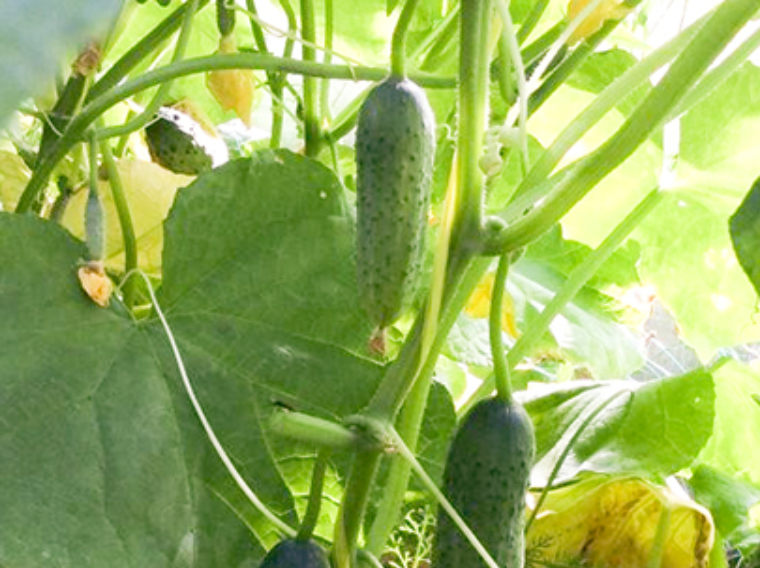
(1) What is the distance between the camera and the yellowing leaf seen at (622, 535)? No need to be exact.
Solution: From the viewpoint of this photo, the yellowing leaf seen at (622, 535) is 104 centimetres away.
